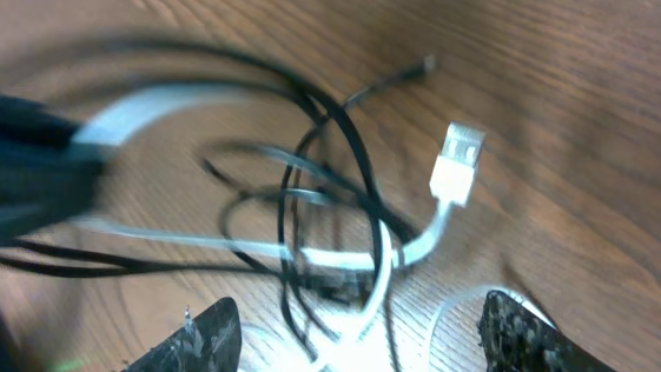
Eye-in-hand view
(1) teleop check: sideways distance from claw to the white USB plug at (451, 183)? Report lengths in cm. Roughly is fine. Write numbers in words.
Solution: Six centimetres to the right.
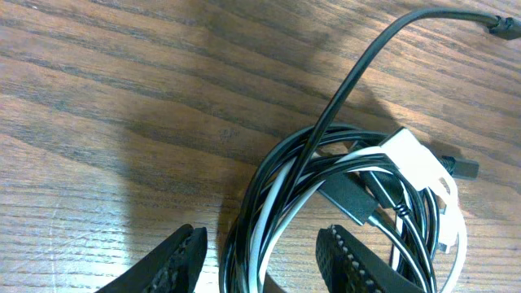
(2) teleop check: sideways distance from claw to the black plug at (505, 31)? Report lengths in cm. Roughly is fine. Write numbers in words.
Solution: Fourteen centimetres to the right.
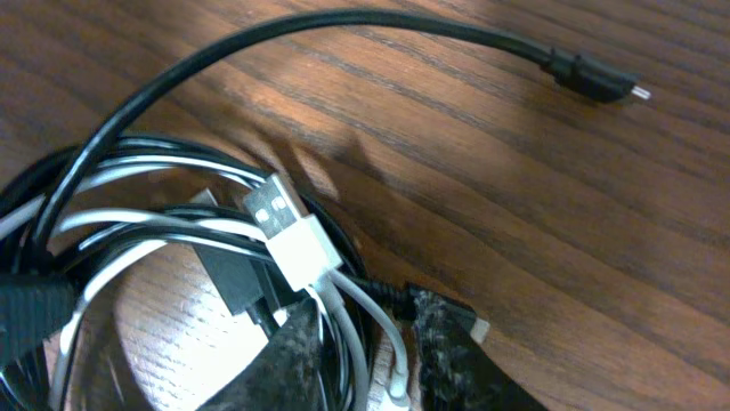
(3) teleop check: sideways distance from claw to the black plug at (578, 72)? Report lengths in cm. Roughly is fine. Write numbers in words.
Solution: Six centimetres to the right.
